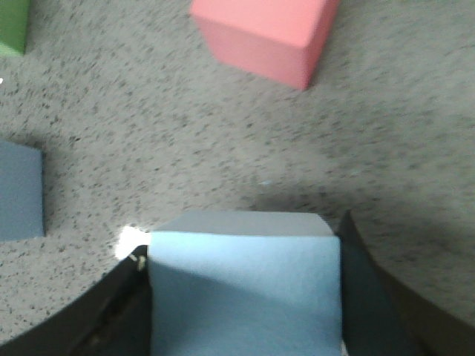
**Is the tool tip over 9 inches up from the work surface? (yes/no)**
No.

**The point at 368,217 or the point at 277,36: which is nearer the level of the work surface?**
The point at 368,217.

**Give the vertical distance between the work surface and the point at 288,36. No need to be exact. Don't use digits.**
Two inches.

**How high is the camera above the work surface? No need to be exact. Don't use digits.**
Nine inches.

